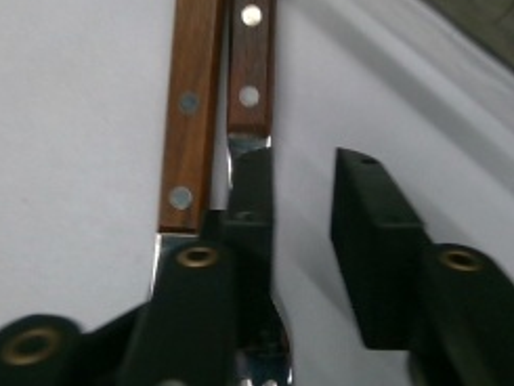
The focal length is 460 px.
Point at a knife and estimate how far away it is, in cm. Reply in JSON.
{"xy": [200, 1], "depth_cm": 14.0}
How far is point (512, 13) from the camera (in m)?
0.127
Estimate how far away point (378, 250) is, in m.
0.073
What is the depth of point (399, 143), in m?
0.135
